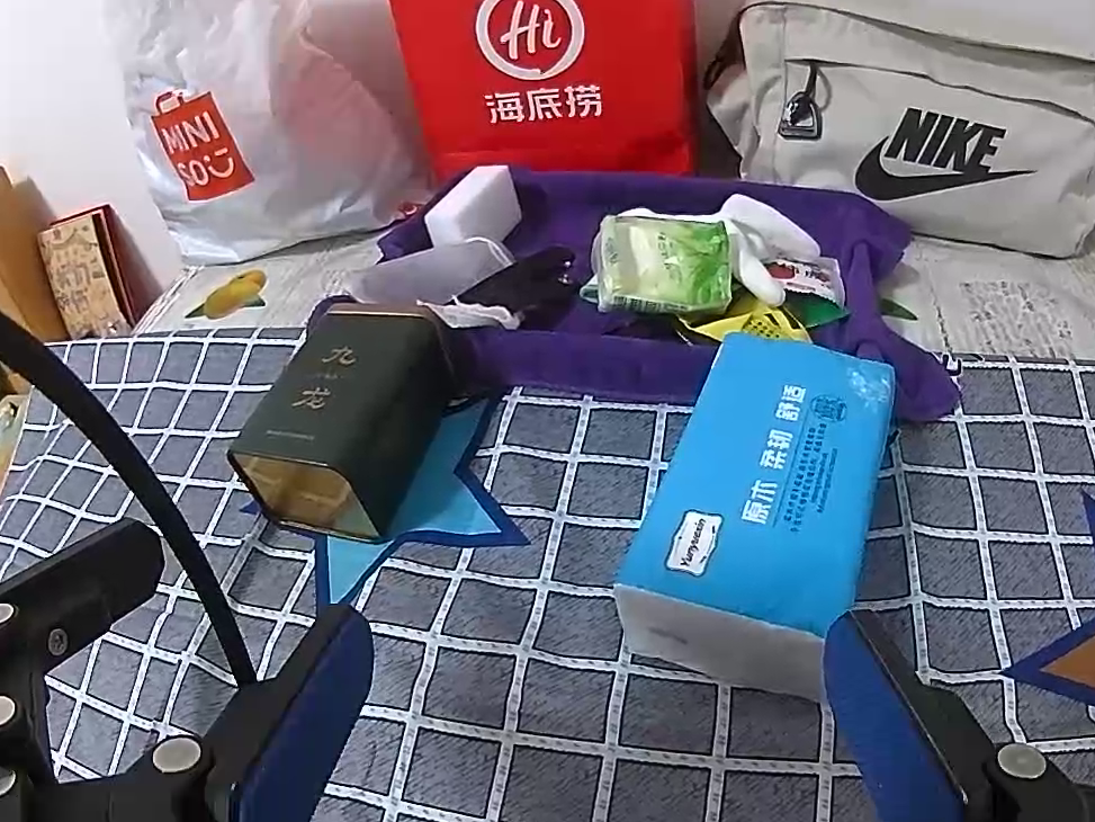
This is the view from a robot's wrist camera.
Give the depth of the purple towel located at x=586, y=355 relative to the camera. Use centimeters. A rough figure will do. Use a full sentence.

In this image, the depth of the purple towel located at x=586, y=355 is roughly 38cm.

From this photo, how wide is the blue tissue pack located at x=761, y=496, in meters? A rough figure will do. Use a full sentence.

Measured across, the blue tissue pack located at x=761, y=496 comes to 0.09m.

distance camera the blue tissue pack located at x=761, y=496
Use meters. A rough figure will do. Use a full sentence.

The blue tissue pack located at x=761, y=496 appears at a camera distance of 0.27m.

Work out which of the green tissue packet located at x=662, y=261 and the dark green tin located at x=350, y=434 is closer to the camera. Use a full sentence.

Of the two, the green tissue packet located at x=662, y=261 and the dark green tin located at x=350, y=434, the one nearest the camera is the dark green tin.

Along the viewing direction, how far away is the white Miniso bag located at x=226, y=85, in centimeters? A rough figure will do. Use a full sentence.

From the viewpoint of this photo, the white Miniso bag located at x=226, y=85 is 43cm away.

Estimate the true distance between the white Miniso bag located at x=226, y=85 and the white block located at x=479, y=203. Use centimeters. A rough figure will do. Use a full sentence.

Between the white Miniso bag located at x=226, y=85 and the white block located at x=479, y=203, the distance is 23cm.

